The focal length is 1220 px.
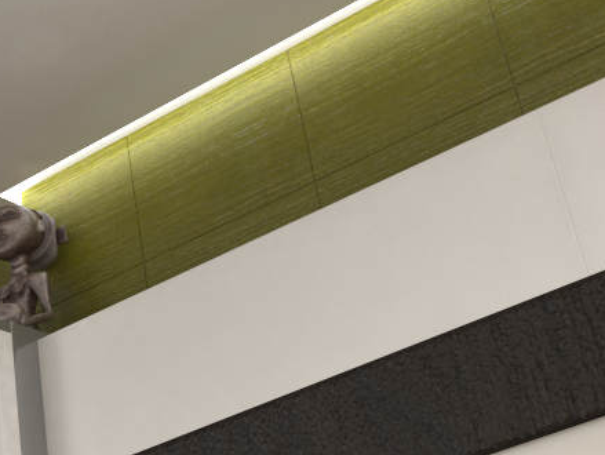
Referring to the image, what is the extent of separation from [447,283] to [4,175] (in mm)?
1496

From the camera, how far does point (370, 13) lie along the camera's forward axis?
294 cm

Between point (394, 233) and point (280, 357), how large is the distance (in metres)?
0.33

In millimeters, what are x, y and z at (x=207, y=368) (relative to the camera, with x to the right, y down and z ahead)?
(-192, 285, 2456)

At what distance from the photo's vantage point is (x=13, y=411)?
2580mm

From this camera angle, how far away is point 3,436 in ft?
8.29

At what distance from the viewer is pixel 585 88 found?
2.19 meters

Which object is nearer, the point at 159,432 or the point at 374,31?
the point at 159,432

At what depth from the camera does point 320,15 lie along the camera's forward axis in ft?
9.44

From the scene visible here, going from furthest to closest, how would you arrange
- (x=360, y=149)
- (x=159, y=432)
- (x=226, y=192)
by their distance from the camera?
(x=226, y=192)
(x=360, y=149)
(x=159, y=432)

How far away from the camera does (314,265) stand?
7.84ft

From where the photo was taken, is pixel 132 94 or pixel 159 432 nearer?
pixel 159 432

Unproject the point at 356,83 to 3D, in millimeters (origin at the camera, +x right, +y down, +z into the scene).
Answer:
(127, -340, 2895)

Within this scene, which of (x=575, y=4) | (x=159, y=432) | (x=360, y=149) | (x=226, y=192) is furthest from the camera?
(x=226, y=192)

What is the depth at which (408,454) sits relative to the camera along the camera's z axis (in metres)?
0.49

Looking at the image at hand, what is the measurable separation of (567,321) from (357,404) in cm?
10

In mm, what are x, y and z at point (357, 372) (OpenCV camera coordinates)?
(23, 62, 520)

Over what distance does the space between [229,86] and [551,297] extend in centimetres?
267

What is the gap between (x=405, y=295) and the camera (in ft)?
7.41

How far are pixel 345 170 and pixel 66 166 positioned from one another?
90 centimetres

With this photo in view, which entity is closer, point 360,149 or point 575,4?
point 575,4

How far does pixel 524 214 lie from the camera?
2177 mm

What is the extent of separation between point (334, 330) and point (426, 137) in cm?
62
